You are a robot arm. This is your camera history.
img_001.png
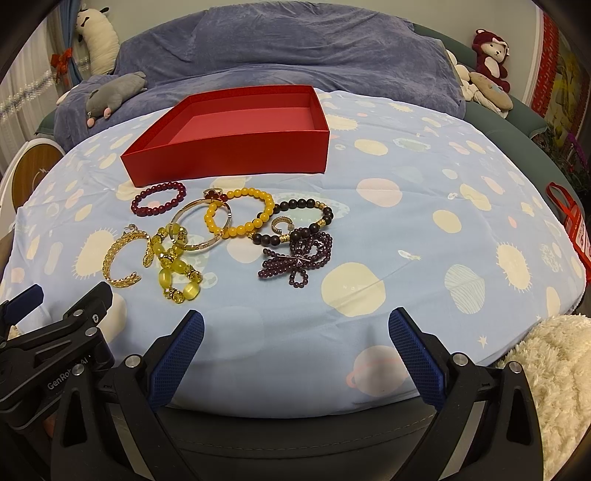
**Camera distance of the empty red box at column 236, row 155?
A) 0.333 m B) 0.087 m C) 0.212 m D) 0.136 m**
C

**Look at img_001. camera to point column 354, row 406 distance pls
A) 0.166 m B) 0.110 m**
B

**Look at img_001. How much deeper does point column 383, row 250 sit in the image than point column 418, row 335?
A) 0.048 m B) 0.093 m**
B

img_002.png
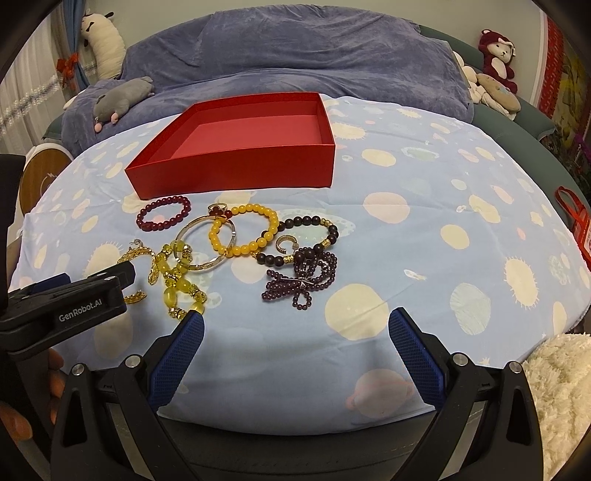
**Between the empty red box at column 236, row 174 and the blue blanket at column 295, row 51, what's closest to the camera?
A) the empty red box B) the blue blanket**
A

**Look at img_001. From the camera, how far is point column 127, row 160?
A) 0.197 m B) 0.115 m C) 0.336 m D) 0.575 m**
A

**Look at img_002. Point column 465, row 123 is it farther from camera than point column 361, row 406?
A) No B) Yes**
B

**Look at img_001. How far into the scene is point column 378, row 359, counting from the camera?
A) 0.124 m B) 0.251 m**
A

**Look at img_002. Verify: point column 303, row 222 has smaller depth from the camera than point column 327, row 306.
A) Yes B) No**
B

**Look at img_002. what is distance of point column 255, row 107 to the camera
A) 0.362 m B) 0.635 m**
A

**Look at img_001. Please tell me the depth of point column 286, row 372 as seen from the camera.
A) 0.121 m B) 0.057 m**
A

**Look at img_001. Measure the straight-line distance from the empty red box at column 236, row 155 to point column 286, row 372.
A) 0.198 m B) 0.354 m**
A

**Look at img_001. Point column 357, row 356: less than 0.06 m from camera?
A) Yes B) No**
B

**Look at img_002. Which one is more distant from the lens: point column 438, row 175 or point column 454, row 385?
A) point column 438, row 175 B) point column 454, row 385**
A

